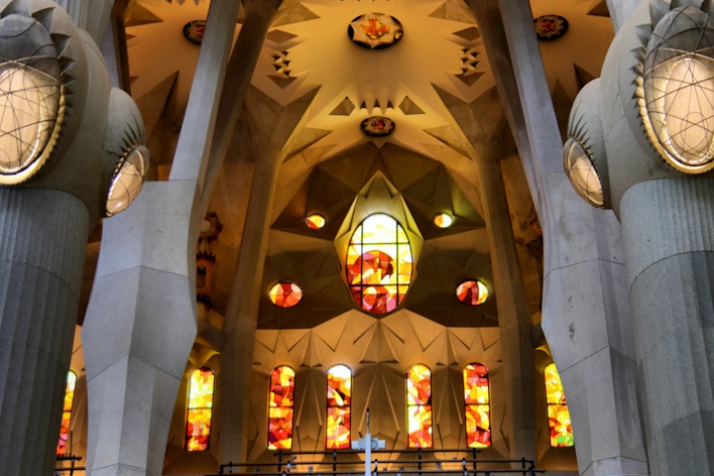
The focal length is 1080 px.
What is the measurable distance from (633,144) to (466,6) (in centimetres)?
1023

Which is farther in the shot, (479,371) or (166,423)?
(479,371)

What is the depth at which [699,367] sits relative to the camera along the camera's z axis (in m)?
8.52

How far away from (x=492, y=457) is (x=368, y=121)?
754cm

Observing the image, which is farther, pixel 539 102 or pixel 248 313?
pixel 248 313

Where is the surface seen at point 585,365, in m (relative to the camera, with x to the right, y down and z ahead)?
(2.83, 1.58, 13.29)

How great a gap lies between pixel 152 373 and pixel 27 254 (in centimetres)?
459

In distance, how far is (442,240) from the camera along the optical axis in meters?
22.7

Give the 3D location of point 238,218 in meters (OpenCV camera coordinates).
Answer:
(-2.46, -0.41, 22.32)

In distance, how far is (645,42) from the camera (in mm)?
9355

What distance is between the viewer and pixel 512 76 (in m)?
17.6

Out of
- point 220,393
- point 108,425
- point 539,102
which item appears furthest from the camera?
point 220,393

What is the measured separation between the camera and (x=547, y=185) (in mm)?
14572

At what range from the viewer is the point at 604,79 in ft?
32.7

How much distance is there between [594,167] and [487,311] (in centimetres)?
1177

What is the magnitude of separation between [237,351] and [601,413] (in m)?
8.51

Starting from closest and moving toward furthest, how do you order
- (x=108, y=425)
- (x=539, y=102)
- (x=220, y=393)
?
(x=108, y=425)
(x=539, y=102)
(x=220, y=393)

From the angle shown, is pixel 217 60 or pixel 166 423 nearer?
pixel 166 423

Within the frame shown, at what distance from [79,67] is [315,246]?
1331 centimetres

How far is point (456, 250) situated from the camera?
2260 centimetres

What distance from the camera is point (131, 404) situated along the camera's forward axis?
1308 cm

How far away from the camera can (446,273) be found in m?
22.3

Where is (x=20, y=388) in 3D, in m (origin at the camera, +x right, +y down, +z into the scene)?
(-2.73, 1.22, 8.71)
